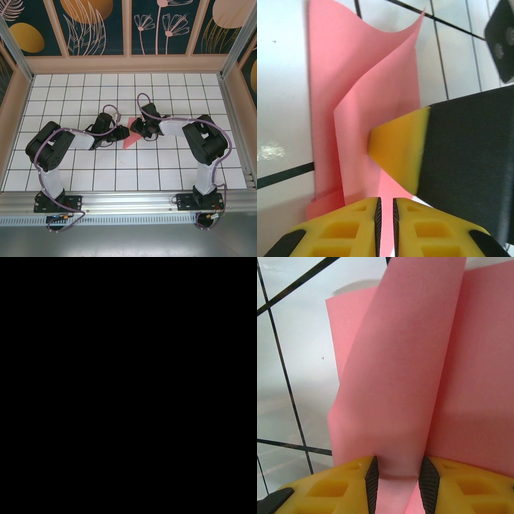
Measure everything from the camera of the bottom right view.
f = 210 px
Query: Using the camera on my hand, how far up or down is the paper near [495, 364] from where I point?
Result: Up: 5.1 cm.
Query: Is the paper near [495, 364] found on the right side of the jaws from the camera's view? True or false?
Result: True.
